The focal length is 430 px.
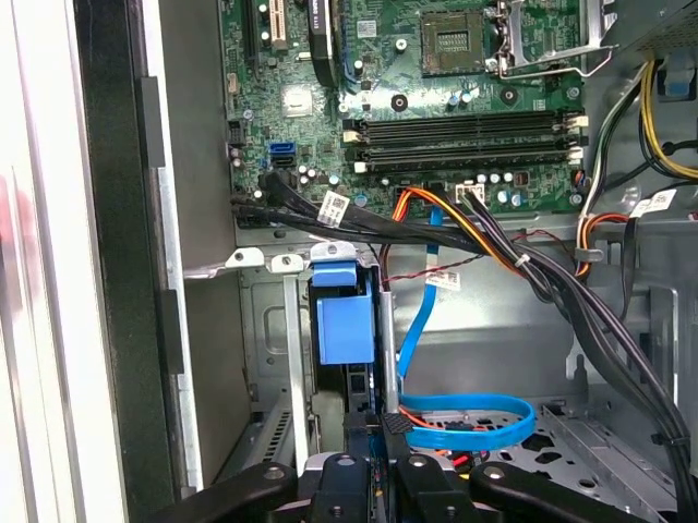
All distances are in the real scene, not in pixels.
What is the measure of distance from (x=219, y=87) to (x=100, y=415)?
0.269 m

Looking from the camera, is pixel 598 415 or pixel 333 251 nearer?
pixel 333 251

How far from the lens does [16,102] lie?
32.7 centimetres

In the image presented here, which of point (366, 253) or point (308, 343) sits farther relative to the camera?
point (366, 253)

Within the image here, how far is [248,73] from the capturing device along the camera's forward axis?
0.981ft

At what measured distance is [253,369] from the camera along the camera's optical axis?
32.8 cm

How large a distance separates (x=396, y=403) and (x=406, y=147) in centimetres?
17.9

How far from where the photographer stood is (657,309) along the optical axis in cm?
29.7

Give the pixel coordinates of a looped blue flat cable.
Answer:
[469, 421]

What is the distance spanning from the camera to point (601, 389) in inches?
11.77

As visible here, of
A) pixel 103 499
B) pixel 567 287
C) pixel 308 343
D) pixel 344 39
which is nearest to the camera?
pixel 308 343

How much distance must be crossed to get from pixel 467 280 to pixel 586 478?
0.144m

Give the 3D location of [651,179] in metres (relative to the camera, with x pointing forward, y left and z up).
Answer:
(0.303, -0.216, 0.062)

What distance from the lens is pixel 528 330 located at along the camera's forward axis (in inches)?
12.80

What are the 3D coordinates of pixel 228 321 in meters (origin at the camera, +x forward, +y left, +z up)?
(0.290, 0.079, -0.037)

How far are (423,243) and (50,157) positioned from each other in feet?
0.956

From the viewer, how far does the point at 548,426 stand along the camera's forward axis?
30.1 centimetres

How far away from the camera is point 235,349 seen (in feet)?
0.980
